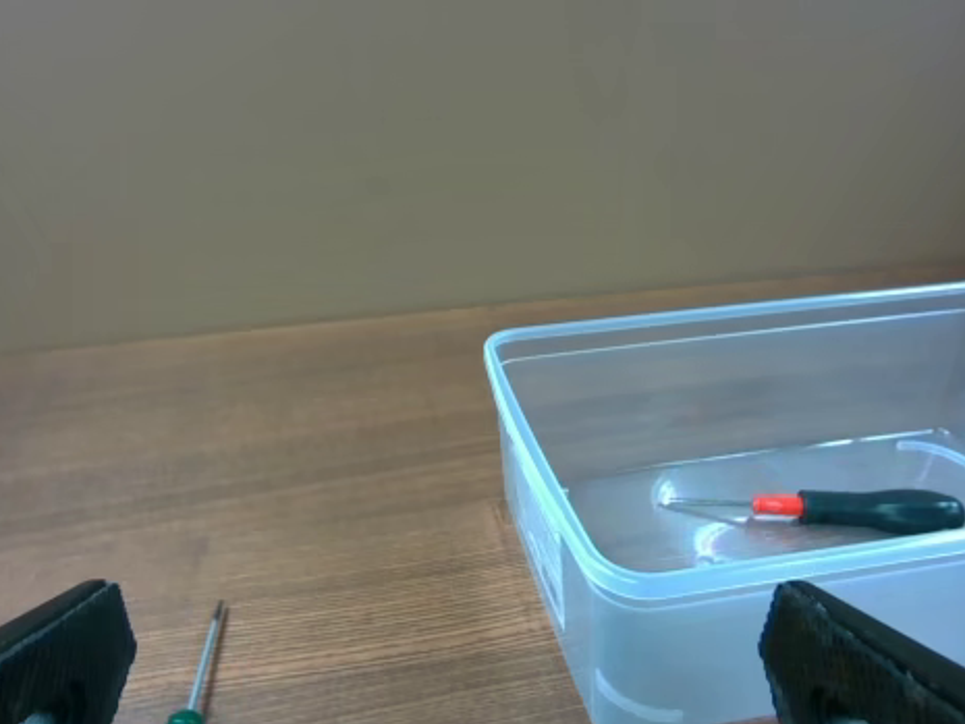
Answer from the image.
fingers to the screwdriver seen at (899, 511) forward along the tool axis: 8.0in
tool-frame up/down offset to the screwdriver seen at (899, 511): down: 5.5in
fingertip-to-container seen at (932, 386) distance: 16.3in
